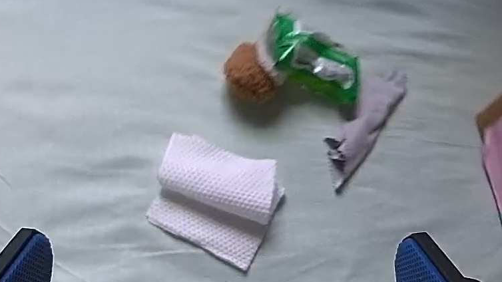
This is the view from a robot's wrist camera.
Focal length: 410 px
[request] Assuming grippers parked at each side edge of the image and the closer one picks things up, will the right gripper pick up the grey sock near 382,93?
[reply] Yes
[request] In normalised coordinates running from -1 at the right edge to +1 at the left edge, is the grey sock near 382,93's horizontal coordinate positive or negative?
[reply] Negative
